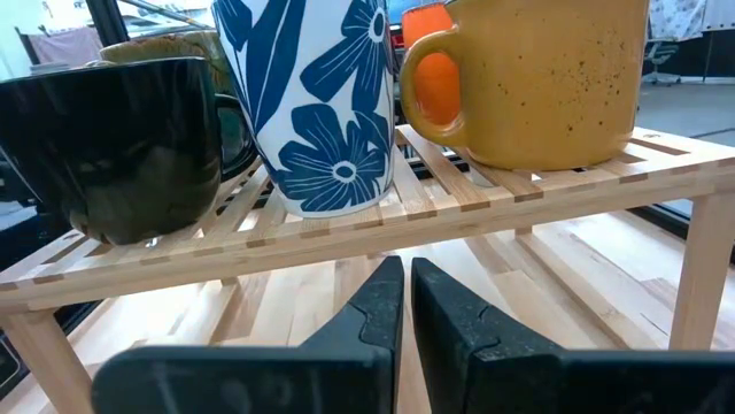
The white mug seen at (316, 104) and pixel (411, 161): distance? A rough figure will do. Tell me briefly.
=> The straight-line distance between the white mug seen at (316, 104) and pixel (411, 161) is 0.12 m.
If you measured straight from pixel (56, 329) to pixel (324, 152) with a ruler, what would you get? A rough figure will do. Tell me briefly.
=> Pixel (56, 329) and pixel (324, 152) are 0.17 m apart.
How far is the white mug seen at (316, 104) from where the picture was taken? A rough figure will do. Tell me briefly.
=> The camera sees the white mug seen at (316, 104) at a depth of 0.17 m.
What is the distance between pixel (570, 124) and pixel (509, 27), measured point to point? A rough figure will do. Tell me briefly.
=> distance from pixel (570, 124) to pixel (509, 27) is roughly 0.06 m
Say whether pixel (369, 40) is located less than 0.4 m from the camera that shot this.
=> Yes
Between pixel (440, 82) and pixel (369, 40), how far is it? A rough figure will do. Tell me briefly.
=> Measured in 3D, the distance from pixel (369, 40) to pixel (440, 82) is 0.08 m.
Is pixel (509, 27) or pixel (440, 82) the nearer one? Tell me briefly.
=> Between pixel (440, 82) and pixel (509, 27), the nearer to the camera turns out to be pixel (509, 27).
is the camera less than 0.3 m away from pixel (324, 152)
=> Yes
